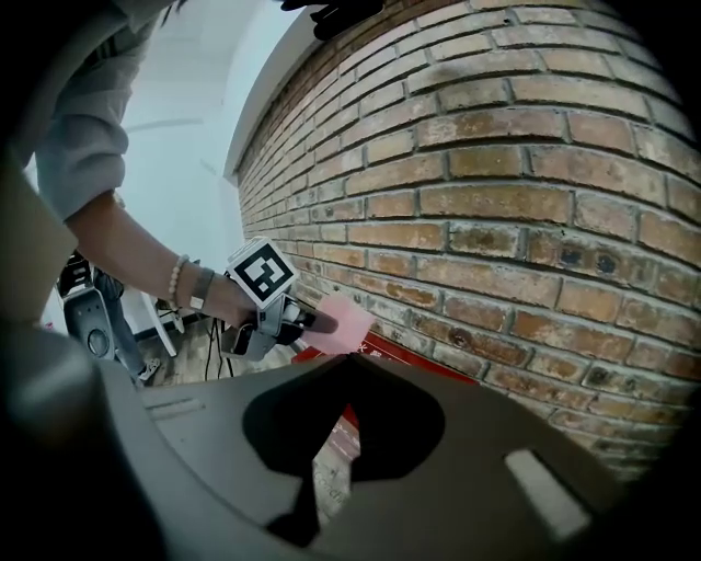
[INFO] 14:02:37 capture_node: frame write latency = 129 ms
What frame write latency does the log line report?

129 ms

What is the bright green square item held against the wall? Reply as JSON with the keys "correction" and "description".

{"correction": "The item is pink, not green.", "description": "a flat, thin-looking pink piece"}

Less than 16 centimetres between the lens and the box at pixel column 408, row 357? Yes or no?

No.

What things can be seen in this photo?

There is a brick wall, a person's arm, a hand-held device with a black-and-white marker, a pink piece, something red by the wall, some cables and another person's leg.

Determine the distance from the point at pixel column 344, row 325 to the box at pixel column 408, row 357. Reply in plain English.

Estimated: 16.2 centimetres.

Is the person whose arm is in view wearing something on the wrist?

Yes, there is a beaded bracelet and a band on the wrist.

